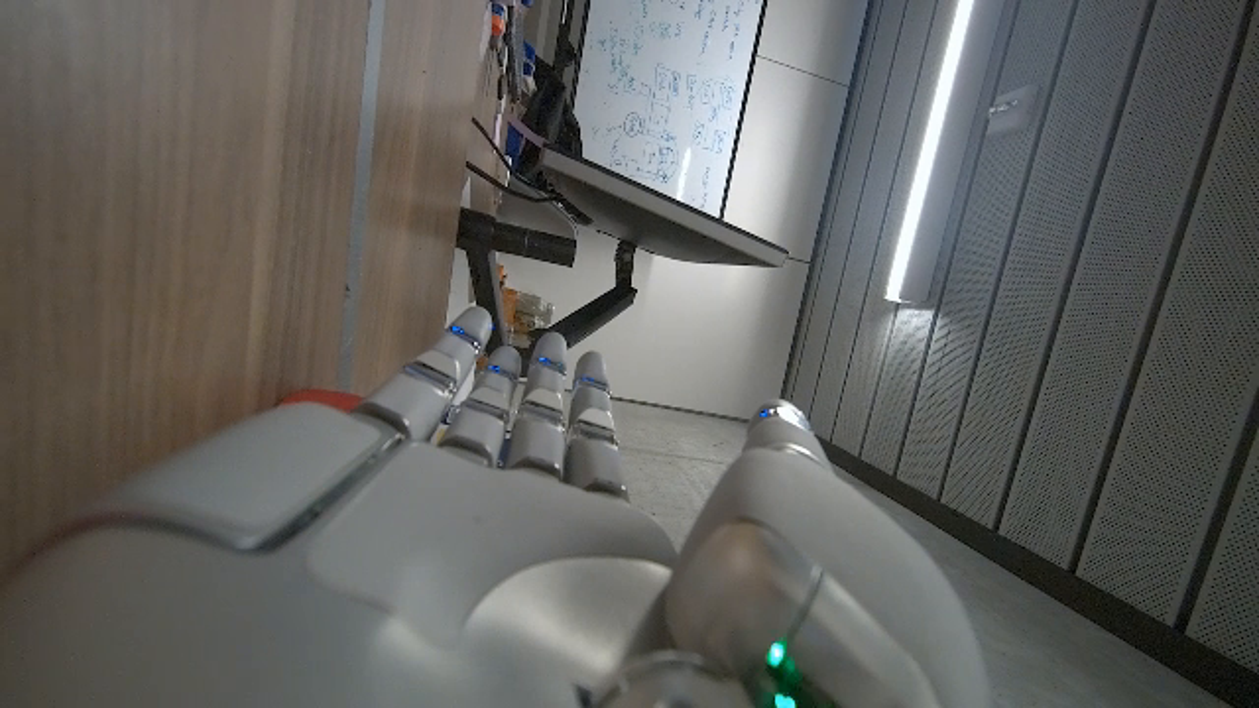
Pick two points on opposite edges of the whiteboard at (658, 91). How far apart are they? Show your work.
Real size ≈ 74.1 cm
Opposite edges: (578, 76), (740, 108)
Apparent size = √((740 − 578)² + (108 − 76)²) = 165 px
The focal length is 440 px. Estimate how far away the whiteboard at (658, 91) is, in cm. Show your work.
Depth = focal length × real size / apparent size = 440 × 74.1 / 165 = 197.6 cm
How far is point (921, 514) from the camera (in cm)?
159.3
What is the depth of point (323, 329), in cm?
22.8
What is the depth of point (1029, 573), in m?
1.243
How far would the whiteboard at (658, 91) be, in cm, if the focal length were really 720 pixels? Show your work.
Depth = focal length × real size / apparent size = 720 × 74.1 / 165 = 323.3 cm
